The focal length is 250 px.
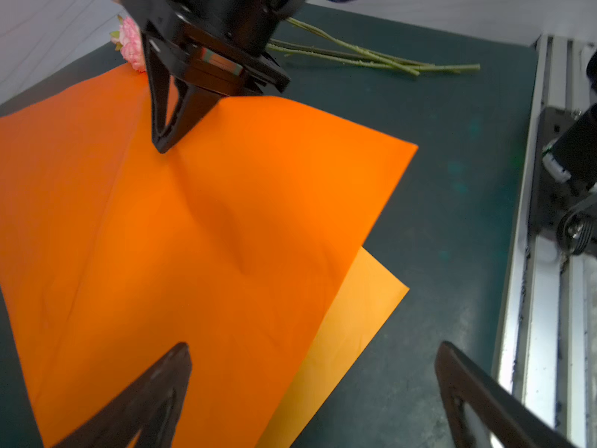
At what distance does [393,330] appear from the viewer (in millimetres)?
210

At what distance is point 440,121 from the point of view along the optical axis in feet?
1.04

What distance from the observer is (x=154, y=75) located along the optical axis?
192 mm

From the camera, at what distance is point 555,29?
383mm

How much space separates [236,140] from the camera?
0.17m

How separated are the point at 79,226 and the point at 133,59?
0.865 ft

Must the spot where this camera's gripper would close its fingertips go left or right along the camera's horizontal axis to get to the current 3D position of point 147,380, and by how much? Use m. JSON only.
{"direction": "left", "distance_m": 0.049}

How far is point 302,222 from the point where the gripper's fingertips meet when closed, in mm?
66

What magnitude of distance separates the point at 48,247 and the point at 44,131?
0.19 meters

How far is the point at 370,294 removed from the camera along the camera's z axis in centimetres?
22.5

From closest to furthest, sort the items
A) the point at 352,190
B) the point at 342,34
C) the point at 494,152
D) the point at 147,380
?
the point at 147,380 → the point at 352,190 → the point at 494,152 → the point at 342,34

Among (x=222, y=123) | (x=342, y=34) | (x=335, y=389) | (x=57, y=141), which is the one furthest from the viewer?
(x=342, y=34)

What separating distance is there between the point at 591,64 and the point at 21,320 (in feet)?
1.71

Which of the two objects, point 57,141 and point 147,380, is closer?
point 147,380

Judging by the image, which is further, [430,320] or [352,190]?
[430,320]

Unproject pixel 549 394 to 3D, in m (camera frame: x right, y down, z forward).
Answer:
(0.185, 0.117, 0.176)

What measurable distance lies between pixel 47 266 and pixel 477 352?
0.40 metres

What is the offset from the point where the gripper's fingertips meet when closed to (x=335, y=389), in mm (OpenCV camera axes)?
(24, 71, 101)

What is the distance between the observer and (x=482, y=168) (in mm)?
278

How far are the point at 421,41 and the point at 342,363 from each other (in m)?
0.48

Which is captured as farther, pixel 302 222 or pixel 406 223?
pixel 406 223

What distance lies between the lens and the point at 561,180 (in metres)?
0.24

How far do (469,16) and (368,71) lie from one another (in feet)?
0.81

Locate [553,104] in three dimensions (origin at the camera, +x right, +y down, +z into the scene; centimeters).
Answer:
(34.5, -15.1, 31.3)

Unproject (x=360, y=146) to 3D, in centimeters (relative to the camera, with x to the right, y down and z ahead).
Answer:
(3.3, -3.8, 12.8)

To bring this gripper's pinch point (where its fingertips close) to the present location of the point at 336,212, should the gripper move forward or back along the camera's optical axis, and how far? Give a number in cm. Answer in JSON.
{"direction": "forward", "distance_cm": 3.3}

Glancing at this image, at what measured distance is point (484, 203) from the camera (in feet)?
0.84
